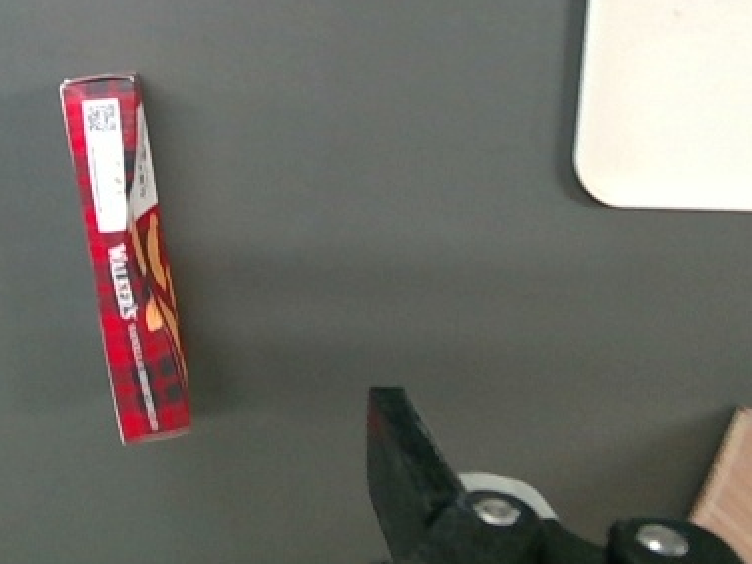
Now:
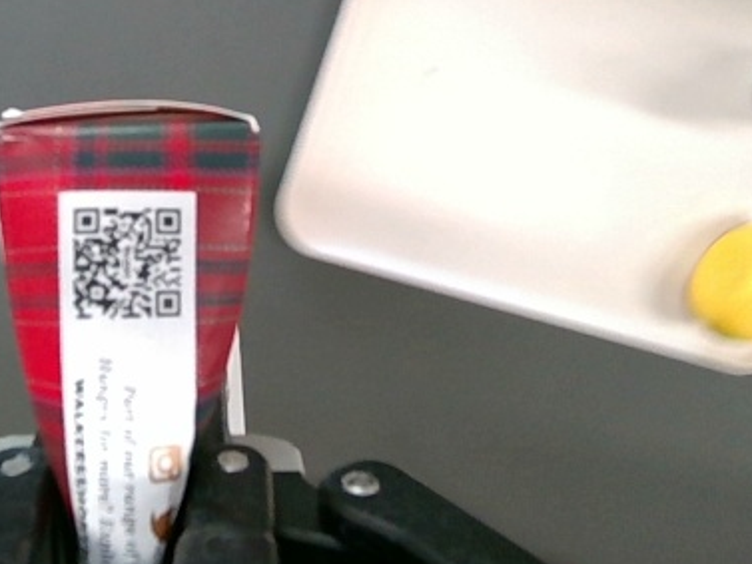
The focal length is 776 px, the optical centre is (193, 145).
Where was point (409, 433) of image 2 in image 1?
[748, 355]
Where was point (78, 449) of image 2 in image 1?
moved
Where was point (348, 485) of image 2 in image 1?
on the gripper
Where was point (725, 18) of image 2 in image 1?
out of view
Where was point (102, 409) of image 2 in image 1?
moved
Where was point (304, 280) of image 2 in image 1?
[614, 232]
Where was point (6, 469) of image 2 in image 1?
on the gripper
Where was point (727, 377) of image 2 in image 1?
out of view
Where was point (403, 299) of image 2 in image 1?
[710, 227]
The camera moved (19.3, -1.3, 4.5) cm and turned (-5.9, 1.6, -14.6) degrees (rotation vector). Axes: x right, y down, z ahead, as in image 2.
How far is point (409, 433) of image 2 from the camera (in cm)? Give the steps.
Same point in image 1: (748, 355)
Lens distortion: small
Without the rotation = (748, 355) rotated by (5.9, -1.6, 14.6) degrees = (643, 392)
Parallax in x = 643 - 409 = 234 px
Pixels from centre = 643 - 193 = 450 px
Depth = (focal length * move right - pixels from centre * move ahead) / parallax = (776 * 19.3 - 450 * 4.5) / 234 = (14976.8 - 2025) / 234 = 12951.8 / 234 = 55.3 cm
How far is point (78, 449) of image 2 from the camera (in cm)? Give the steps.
Same point in image 1: it moved, so can't triangulate
Depth by eye ≈ 11.5 cm
